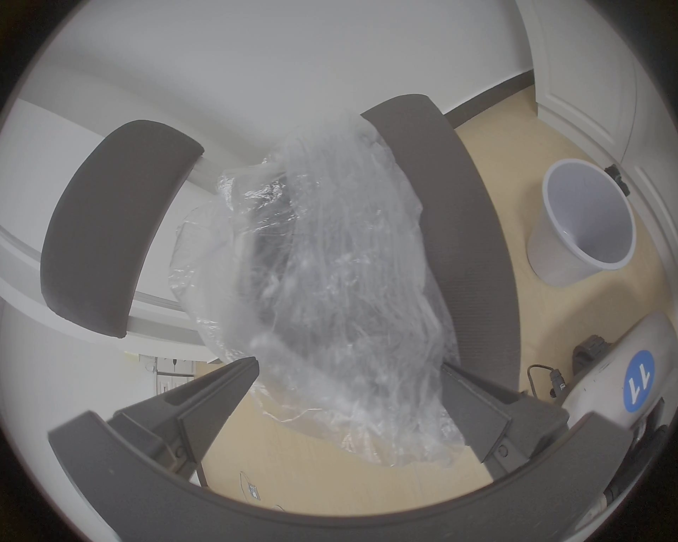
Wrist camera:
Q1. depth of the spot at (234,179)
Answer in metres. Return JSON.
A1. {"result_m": 0.218}

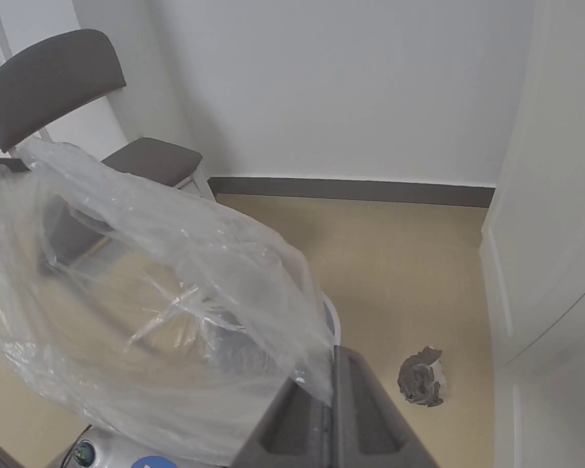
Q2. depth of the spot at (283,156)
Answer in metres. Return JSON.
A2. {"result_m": 0.948}

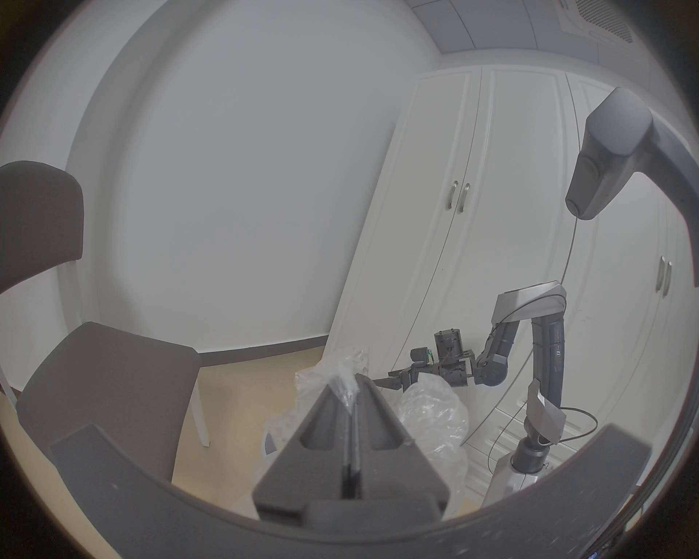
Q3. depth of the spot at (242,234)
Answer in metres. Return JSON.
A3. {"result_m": 0.703}

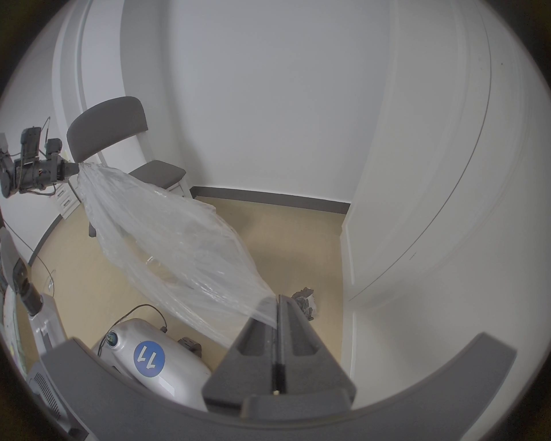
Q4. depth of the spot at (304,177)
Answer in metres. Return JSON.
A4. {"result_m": 0.822}

